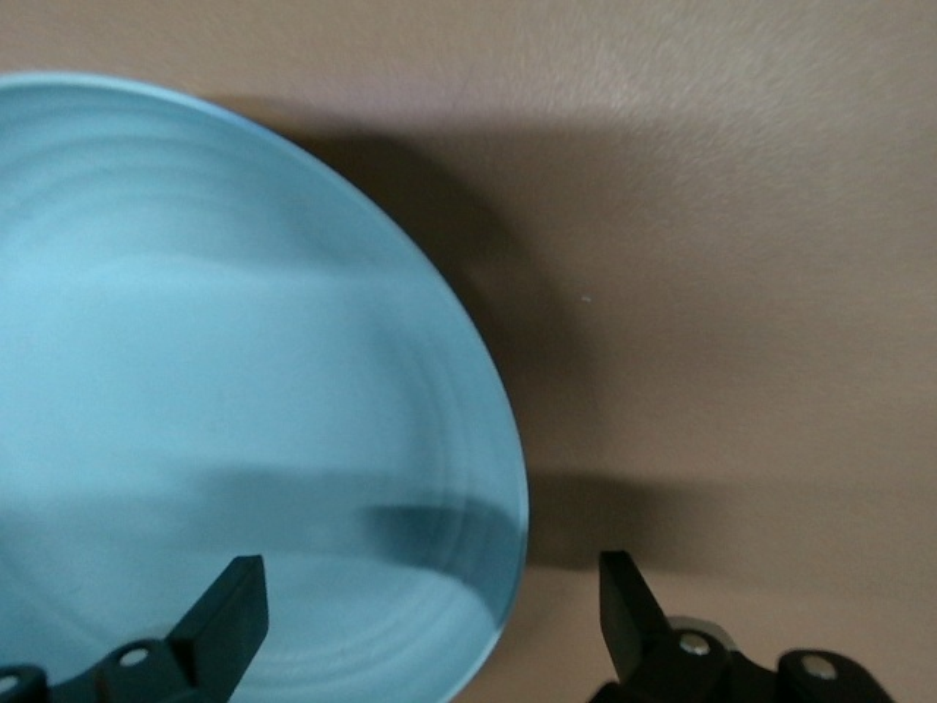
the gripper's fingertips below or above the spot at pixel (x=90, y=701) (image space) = above
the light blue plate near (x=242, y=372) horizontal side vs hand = left
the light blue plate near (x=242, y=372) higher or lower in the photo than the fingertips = higher
